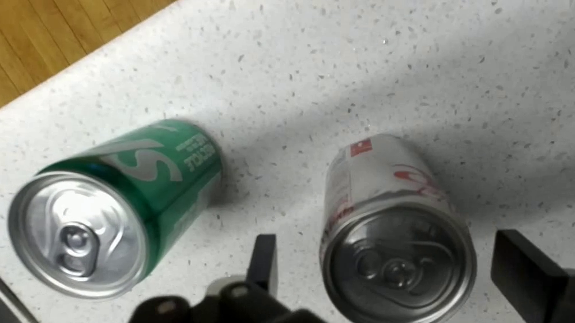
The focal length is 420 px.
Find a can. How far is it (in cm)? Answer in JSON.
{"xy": [104, 209], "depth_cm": 15.3}
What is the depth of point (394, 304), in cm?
14.9
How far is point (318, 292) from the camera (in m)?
0.279
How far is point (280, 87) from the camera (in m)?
0.233
